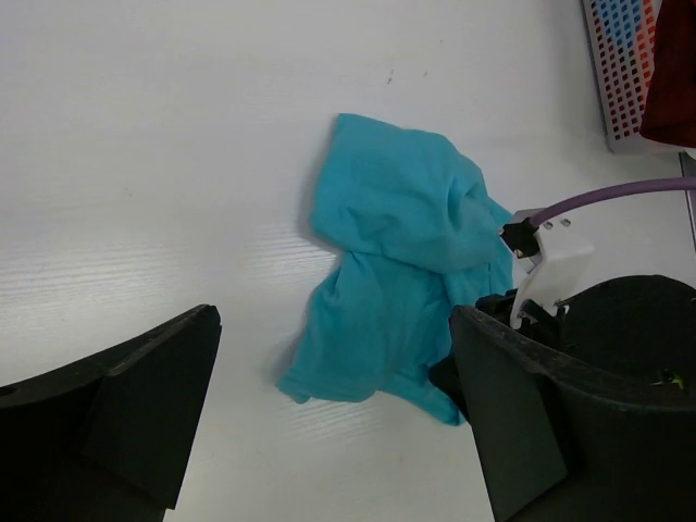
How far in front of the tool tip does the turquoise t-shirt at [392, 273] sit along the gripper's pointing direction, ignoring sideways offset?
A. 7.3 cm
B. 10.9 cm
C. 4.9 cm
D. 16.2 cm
D.
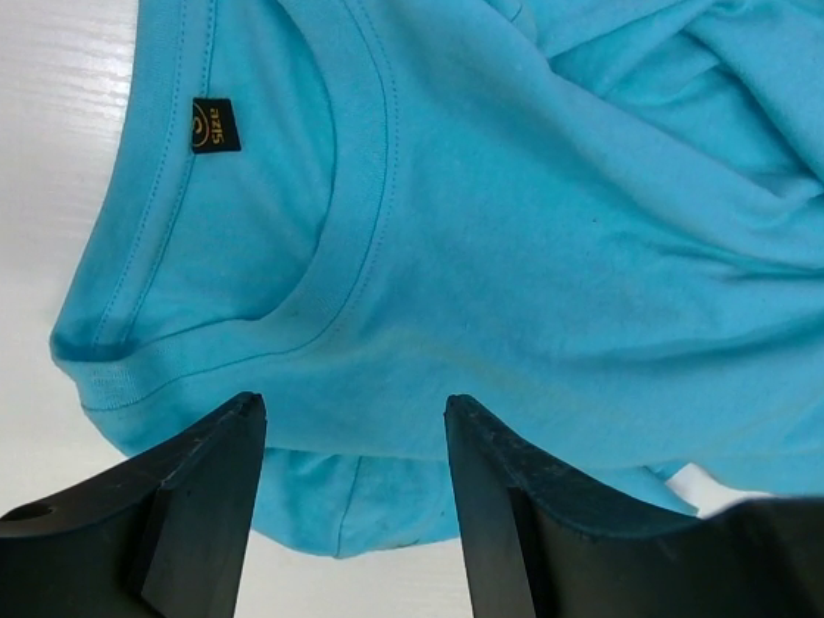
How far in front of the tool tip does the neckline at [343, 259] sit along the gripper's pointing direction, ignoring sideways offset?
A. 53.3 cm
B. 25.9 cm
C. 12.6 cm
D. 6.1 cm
D.
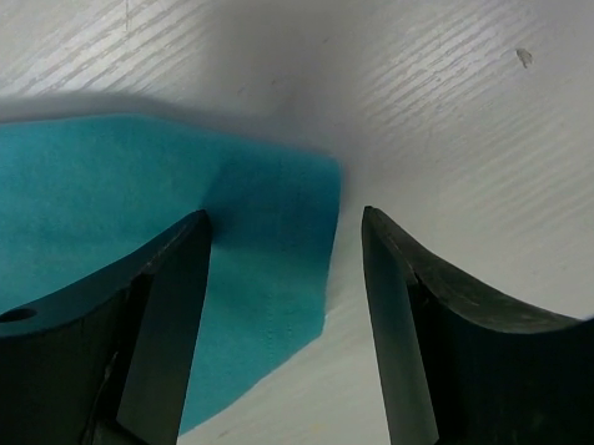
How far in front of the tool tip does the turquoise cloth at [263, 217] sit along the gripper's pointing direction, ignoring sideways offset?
0.7 cm
